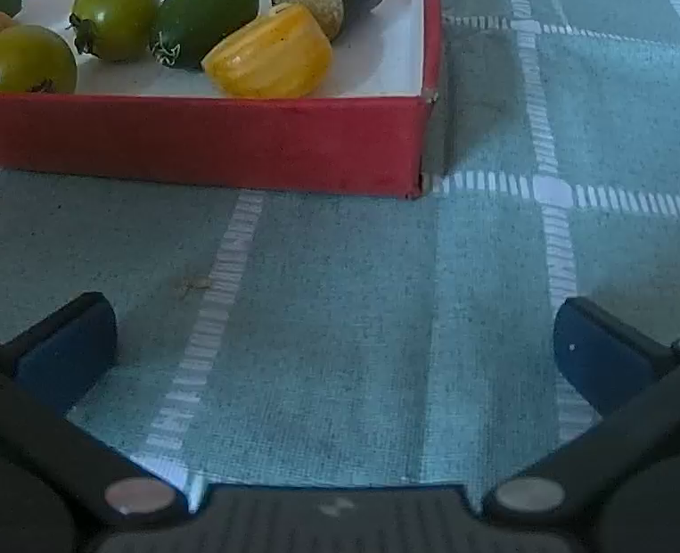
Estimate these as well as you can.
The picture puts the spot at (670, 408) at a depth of 7.4 centimeters.
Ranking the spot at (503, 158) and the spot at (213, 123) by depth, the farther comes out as the spot at (503, 158).
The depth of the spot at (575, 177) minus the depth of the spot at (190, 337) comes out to 4.0 centimeters.
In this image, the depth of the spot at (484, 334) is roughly 16.1 centimeters.
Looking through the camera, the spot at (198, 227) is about 18.3 centimeters away.
